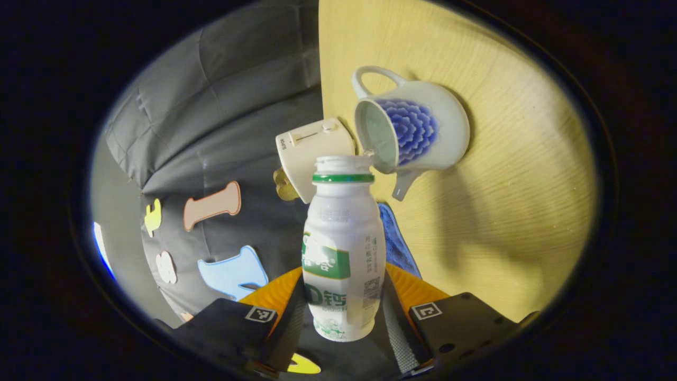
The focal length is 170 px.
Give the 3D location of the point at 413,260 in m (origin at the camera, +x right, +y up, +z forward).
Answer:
(0.146, -0.155, 0.306)

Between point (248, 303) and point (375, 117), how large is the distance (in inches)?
6.85

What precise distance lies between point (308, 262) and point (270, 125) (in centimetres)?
71.2

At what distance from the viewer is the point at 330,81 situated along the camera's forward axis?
1.097 ft

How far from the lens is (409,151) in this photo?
9.7 cm

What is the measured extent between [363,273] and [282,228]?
1.537ft

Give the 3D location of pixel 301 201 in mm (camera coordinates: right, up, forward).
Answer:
(-136, -28, 552)

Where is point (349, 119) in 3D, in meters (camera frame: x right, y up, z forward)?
(0.016, 0.181, 0.336)

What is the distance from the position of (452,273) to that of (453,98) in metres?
0.247

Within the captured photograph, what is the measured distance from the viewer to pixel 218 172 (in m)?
0.587

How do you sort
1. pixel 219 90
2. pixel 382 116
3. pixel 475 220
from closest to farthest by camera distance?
pixel 382 116
pixel 475 220
pixel 219 90

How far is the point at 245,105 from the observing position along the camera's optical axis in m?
0.517

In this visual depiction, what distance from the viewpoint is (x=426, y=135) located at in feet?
0.300

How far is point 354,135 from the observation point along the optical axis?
0.351 m

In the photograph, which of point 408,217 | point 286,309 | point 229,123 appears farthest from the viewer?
point 229,123

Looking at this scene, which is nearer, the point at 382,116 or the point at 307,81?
the point at 382,116

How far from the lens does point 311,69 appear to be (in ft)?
1.551

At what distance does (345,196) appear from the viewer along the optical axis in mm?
95

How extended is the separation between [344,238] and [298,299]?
0.059 meters

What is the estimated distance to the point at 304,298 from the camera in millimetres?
102

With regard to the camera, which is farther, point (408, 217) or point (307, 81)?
point (307, 81)

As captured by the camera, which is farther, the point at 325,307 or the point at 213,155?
the point at 213,155

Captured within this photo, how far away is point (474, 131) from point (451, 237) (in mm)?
144
